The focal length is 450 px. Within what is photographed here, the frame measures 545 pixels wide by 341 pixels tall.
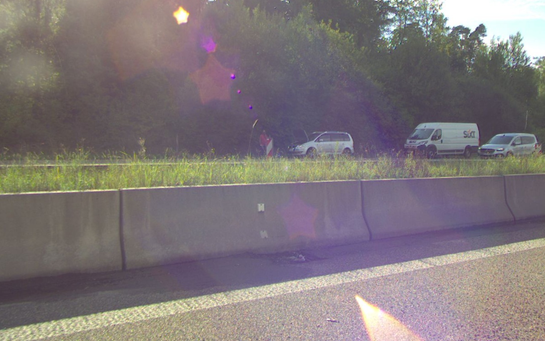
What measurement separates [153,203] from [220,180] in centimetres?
119

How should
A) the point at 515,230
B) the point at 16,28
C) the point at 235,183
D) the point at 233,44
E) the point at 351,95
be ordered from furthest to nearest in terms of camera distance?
1. the point at 351,95
2. the point at 233,44
3. the point at 16,28
4. the point at 515,230
5. the point at 235,183

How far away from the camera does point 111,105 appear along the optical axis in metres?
25.4

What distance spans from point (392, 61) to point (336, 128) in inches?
334

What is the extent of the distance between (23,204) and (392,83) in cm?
3608

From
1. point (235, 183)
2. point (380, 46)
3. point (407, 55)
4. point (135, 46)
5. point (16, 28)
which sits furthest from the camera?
point (380, 46)

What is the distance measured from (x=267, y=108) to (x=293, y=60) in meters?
3.63

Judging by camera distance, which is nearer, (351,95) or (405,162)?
(405,162)

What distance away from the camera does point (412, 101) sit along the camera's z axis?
128 ft

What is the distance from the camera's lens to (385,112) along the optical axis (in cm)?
3531

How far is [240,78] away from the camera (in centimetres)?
2888

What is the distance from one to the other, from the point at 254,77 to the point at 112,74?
361 inches

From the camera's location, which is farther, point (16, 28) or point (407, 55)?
point (407, 55)

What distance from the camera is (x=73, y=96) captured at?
2541 centimetres

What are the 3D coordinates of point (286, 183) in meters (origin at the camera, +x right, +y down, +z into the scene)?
(0.18, 0.16, 6.13)

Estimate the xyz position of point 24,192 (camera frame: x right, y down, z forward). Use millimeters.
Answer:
(-2492, 208, 4513)

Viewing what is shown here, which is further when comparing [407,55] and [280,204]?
[407,55]

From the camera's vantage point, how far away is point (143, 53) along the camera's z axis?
26996 mm

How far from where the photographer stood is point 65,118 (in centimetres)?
2548

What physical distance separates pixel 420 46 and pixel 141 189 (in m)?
37.0

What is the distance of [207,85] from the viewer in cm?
2624

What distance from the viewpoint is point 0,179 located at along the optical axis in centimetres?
472

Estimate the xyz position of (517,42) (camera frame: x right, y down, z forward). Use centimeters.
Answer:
(4086, -2060, 7385)
